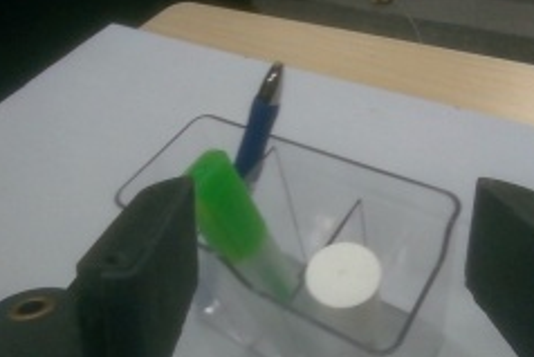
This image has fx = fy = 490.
Prompt: Answer right or left: where is the white cylinder at (344,275) relative to the green marker at (229,212) in the photo?
Response: Right

Prompt: With the gripper camera view in mind, would the white cylinder at (344,275) be wider than 0.04m? Return a boolean.
Response: False

Prompt: With the white cylinder at (344,275) as the fixed target, is the green marker at (229,212) moved down or up in the image?
Response: Down

